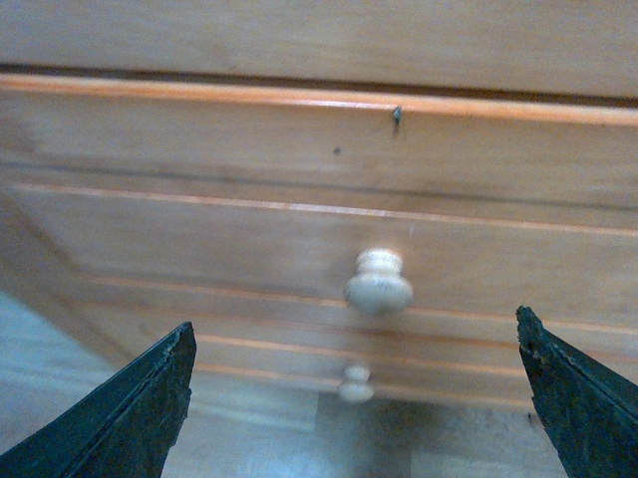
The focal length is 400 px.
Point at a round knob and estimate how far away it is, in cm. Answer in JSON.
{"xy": [377, 291], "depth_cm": 14.4}
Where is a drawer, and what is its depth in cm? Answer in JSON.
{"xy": [565, 47], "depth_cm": 8.0}
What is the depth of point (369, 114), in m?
0.10
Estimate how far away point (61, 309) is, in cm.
24.1
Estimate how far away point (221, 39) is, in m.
0.09
